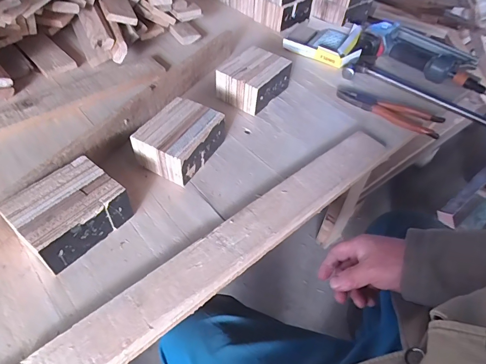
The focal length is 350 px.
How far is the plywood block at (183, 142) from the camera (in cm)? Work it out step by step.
Opposite edges: (207, 106), (149, 170)
Actual size ≈ 13.5 cm
Size in the image = √((207 − 149)² + (170 − 106)²) = 86 px
Depth = focal length × actual size ÷ size in the image = 350 × 13.5 ÷ 86 = 54.9 cm
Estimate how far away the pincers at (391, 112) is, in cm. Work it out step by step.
Opposite edges: (338, 87), (443, 122)
Actual size ≈ 21.1 cm
Size in the image = √((443 − 338)² + (122 − 87)²) = 111 px
Depth = focal length × actual size ÷ size in the image = 350 × 21.1 ÷ 111 = 66.5 cm
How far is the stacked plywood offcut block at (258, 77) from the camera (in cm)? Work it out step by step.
Opposite edges: (221, 65), (281, 92)
Actual size ≈ 12.5 cm
Size in the image = √((281 − 221)² + (92 − 65)²) = 66 px
Depth = focal length × actual size ÷ size in the image = 350 × 12.5 ÷ 66 = 66.3 cm
